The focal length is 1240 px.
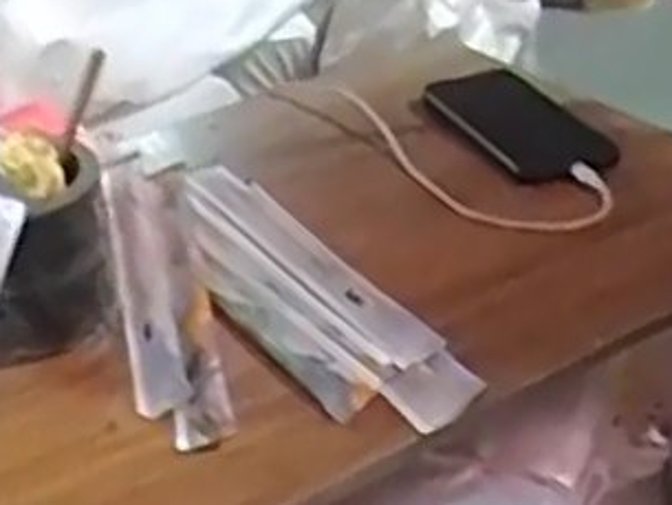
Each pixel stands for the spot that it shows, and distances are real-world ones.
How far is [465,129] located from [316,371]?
317mm

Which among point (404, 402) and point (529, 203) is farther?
point (529, 203)

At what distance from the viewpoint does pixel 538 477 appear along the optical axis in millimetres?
693

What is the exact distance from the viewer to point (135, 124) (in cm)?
167.3

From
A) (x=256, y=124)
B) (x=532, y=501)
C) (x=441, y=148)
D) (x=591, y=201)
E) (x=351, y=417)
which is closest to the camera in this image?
(x=351, y=417)

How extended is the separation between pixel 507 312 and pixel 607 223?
116mm

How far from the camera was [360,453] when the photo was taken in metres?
0.59

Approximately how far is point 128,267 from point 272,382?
14.3 centimetres

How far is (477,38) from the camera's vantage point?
1.95m

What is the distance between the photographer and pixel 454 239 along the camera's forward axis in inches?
29.73

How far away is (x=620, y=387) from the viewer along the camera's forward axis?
84.7cm

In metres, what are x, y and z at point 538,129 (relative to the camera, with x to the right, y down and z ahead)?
(0.145, -0.088, 0.889)

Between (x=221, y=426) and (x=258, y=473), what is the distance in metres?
0.04

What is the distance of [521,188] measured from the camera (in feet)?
2.70

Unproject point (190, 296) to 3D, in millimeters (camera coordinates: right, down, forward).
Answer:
(-83, 25, 704)

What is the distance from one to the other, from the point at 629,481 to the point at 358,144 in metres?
0.30

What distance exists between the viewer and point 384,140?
89.5 cm

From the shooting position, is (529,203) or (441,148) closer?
(529,203)

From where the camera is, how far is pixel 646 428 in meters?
0.84

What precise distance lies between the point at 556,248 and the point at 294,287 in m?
0.16

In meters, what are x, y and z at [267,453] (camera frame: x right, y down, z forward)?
(-0.033, 0.097, 0.597)

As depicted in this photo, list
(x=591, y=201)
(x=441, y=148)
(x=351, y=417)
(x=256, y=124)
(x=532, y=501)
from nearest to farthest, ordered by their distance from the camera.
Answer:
(x=351, y=417)
(x=532, y=501)
(x=591, y=201)
(x=441, y=148)
(x=256, y=124)

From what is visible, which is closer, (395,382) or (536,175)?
(395,382)
